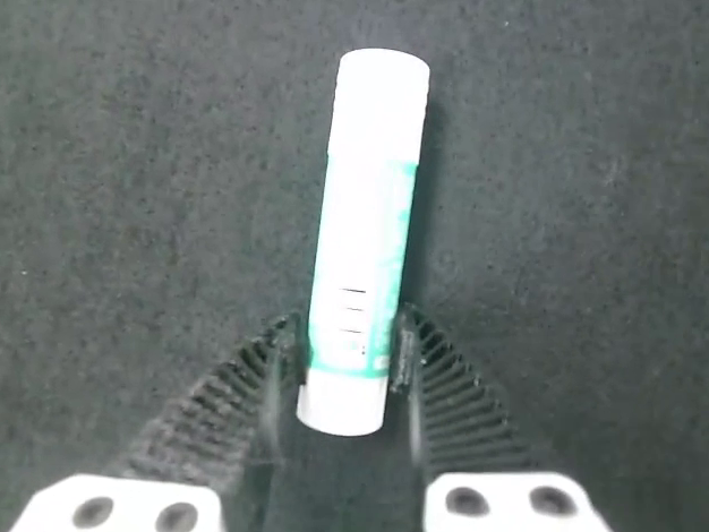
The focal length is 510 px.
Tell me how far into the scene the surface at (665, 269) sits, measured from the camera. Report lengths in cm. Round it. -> 15 cm
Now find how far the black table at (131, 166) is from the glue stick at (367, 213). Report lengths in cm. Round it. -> 8 cm
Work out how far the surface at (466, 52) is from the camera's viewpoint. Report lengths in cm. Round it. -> 15 cm
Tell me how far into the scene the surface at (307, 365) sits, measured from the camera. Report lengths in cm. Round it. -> 13 cm
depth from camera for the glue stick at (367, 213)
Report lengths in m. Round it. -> 0.13 m
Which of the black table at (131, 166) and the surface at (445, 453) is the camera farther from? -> the black table at (131, 166)
